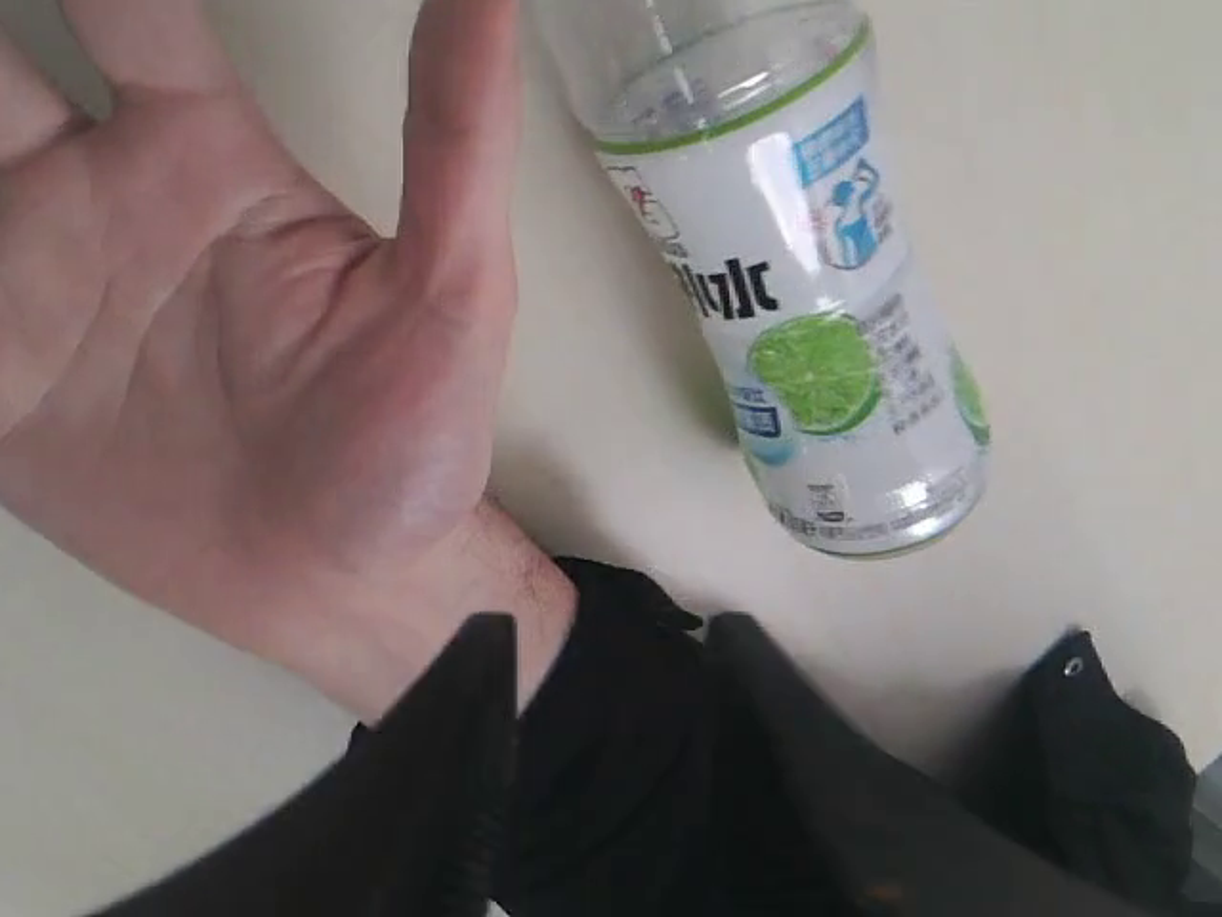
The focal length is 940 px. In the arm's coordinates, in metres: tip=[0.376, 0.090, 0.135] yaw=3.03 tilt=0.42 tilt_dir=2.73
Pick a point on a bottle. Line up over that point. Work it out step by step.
Bottle: at (728, 109)
Going straight down, the gripper lands at: (477, 452)
Offset right in the image ≈ 0.066 m
Offset up in the image ≈ 0.053 m
Image right, in the arm's axes = (cos(yaw), sin(yaw)) = (cos(3.03), sin(3.03)) = (-0.994, 0.111)
Image up, in the arm's axes = (-sin(yaw), cos(yaw)) = (-0.111, -0.994)
Move = offset right × image right + offset up × image up = 0.066 × (-0.994, 0.111) + 0.053 × (-0.111, -0.994) = (-0.071, -0.045) m
Target = tip + move = (0.376, 0.090) + (-0.071, -0.045) = (0.305, 0.045) m
Length of the move = √((-0.071)² + (-0.045)²) = 0.084 m
Lined up before the move (within 0.02 m)? 0.084 ≥ 0.02, so no
